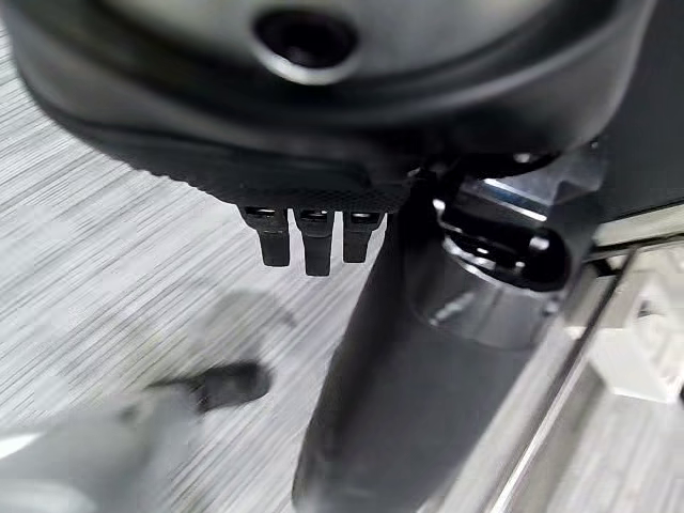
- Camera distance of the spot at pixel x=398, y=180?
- about 6.6 cm
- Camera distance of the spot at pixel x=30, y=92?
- about 5.3 cm
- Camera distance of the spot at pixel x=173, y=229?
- about 57.4 cm
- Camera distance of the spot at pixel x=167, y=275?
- about 56.3 cm
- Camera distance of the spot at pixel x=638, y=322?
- about 81.0 cm
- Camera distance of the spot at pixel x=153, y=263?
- about 55.8 cm
